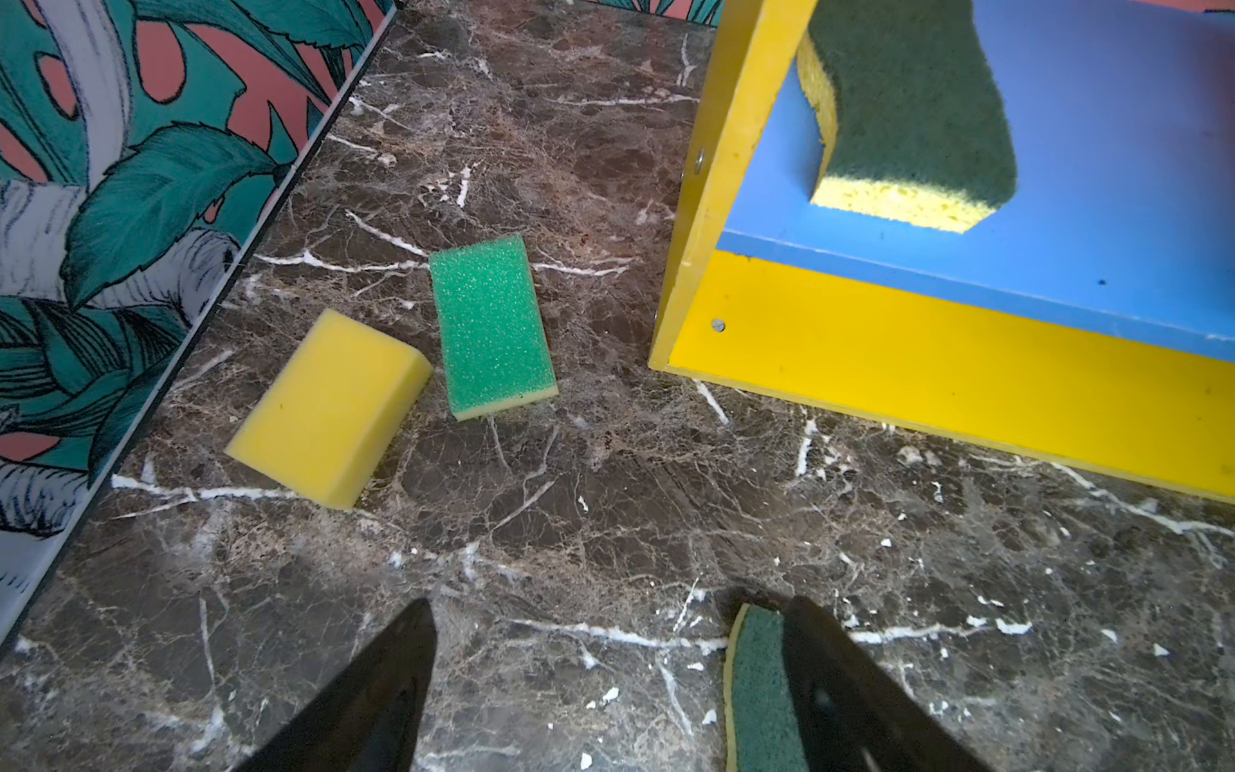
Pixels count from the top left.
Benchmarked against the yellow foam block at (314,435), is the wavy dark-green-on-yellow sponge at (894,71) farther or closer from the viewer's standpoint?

Closer.

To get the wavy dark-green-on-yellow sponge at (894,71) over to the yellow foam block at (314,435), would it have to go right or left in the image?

Left.

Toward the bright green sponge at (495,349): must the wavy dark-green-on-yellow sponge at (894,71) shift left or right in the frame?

Left.

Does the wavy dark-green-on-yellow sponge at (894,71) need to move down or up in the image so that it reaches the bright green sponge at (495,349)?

Down.

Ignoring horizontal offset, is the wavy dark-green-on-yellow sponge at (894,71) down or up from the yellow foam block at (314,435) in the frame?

Up.

